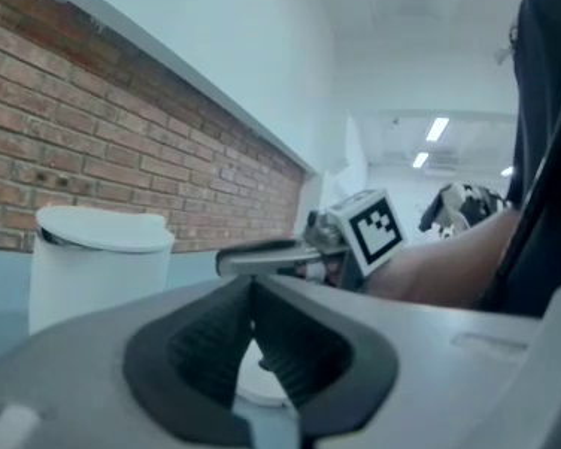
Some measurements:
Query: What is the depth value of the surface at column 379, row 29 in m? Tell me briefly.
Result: About 1.85 meters.
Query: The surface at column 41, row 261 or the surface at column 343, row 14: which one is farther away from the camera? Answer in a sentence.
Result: I think the surface at column 343, row 14.
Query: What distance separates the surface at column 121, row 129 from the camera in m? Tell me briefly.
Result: About 0.55 meters from the camera.
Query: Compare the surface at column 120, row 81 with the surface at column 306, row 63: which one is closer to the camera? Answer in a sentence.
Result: That's the surface at column 120, row 81.
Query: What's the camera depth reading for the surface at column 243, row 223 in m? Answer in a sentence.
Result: Its depth is about 1.33 meters.
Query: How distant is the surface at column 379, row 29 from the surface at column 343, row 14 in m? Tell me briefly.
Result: Estimated: 0.47 meters.
